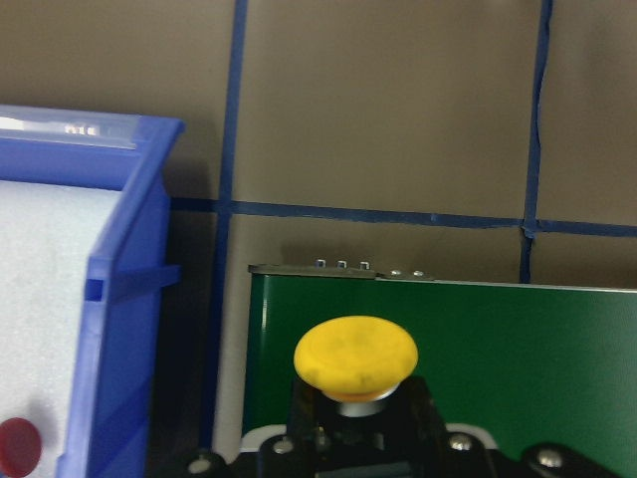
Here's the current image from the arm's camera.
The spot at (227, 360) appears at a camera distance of 0.359 m.
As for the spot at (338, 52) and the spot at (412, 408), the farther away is the spot at (338, 52).
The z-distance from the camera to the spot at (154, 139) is 0.295 m.
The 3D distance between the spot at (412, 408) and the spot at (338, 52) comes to 0.306 m.
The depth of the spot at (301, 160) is 0.364 m.
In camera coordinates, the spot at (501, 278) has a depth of 0.371 m.
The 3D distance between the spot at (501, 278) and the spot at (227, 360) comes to 0.227 m.
